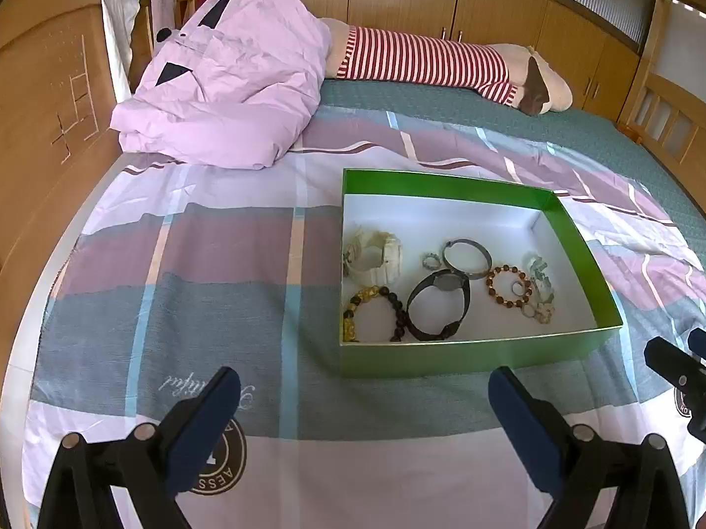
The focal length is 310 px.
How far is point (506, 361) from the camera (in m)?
0.24
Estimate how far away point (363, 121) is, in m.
0.54
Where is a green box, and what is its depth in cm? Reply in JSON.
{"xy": [411, 357], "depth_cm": 21.8}
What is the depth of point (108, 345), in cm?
23.9
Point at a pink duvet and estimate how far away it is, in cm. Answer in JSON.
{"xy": [243, 93], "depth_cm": 42.0}
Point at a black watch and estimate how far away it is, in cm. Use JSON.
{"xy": [447, 279], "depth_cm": 30.0}
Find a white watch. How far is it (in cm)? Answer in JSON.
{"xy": [386, 272], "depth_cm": 29.3}
